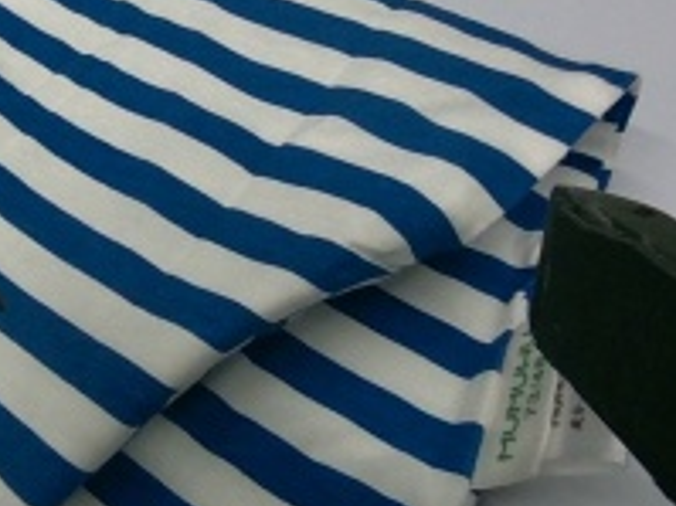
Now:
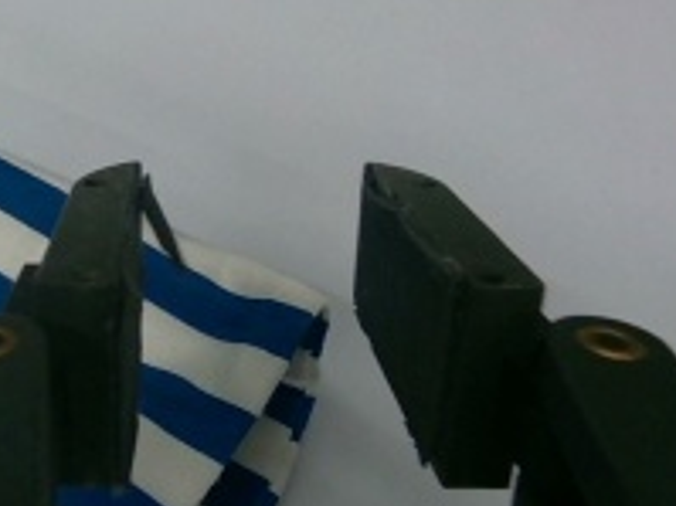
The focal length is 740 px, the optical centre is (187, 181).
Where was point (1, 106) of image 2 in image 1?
out of view
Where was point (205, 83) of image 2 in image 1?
out of view
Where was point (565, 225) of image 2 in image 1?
out of view
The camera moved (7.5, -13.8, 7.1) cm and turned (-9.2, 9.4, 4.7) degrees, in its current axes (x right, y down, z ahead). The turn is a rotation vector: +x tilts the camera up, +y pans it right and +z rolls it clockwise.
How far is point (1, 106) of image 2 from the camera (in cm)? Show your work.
In image 1: out of view, so can't triangulate
Estimated depth ≈ 16.5 cm
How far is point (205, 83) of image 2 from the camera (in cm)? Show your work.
In image 1: out of view, so can't triangulate
Estimated depth ≈ 16.8 cm
